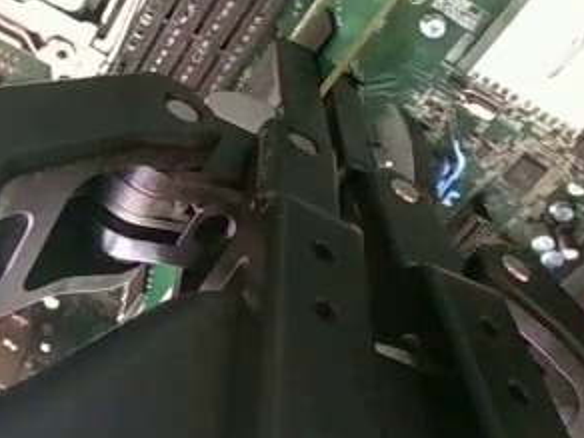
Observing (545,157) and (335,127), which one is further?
(545,157)

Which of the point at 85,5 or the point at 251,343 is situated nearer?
the point at 251,343

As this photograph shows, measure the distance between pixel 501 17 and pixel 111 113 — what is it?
0.173 m

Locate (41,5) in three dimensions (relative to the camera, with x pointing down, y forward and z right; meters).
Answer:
(-0.068, 0.243, -0.080)

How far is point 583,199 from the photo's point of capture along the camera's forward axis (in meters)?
0.291

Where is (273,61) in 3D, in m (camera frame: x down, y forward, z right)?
(-0.032, 0.157, -0.004)

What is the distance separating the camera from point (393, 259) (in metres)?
0.116

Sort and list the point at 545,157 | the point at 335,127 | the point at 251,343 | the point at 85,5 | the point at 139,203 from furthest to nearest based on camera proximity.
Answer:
the point at 545,157 > the point at 85,5 > the point at 335,127 > the point at 139,203 > the point at 251,343

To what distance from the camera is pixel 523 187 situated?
28.8cm

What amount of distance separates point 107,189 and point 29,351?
0.234 metres

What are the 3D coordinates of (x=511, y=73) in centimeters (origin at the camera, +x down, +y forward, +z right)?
(-4.6, 24.9, 6.8)

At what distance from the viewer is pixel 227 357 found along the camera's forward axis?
0.084 metres

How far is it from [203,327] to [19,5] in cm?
19.3

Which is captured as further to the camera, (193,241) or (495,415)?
(193,241)

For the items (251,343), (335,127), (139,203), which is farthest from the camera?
(335,127)

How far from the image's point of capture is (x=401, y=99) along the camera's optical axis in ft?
0.882

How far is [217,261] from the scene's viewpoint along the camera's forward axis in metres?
0.117

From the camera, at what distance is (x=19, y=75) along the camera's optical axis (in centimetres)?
26.7

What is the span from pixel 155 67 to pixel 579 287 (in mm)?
168

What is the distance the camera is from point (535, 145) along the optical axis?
278 mm

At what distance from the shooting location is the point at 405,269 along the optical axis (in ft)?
0.366

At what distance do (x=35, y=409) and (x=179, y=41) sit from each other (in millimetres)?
200

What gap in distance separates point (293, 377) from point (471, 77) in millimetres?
204
